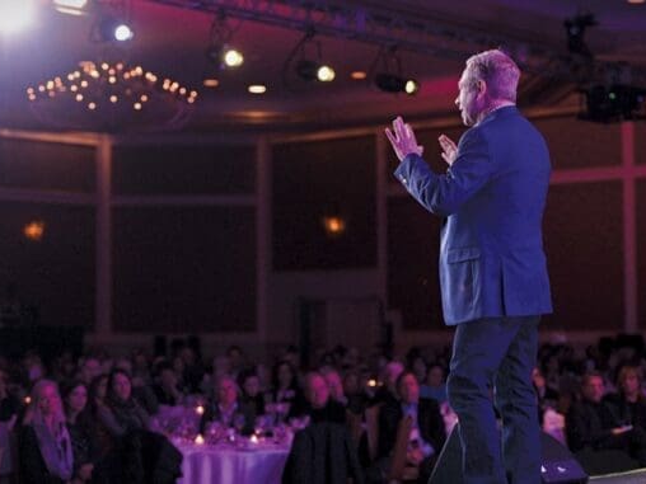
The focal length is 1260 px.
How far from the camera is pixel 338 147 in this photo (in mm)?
19046

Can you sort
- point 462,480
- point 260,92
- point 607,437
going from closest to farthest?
point 462,480
point 607,437
point 260,92

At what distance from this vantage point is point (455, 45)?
1161 cm

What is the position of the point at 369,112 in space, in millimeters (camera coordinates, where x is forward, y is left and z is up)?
(18013, -661, 1848)

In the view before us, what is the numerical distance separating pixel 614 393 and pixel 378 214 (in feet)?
29.6

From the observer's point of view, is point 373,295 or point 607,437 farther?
point 373,295

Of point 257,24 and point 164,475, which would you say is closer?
point 164,475

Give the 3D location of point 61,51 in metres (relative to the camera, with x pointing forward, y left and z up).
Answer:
(14.93, 3.08, 2.25)

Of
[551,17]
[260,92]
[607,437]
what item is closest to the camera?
[607,437]

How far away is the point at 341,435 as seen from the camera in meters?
7.63

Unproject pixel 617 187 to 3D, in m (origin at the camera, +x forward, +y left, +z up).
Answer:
(16.62, -3.87, 0.72)

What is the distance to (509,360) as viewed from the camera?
3144 mm

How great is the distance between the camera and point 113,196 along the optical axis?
19577 millimetres

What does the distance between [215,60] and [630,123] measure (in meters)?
7.28

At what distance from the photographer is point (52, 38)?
14311 millimetres

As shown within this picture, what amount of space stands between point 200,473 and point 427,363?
18.7 ft

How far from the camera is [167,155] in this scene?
19.6 m

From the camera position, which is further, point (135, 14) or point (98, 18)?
point (135, 14)

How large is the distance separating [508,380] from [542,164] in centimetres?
54

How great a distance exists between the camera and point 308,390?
856 centimetres

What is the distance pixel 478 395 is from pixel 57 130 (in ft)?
53.9

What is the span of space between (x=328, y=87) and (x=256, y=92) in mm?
1036

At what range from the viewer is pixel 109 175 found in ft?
64.2
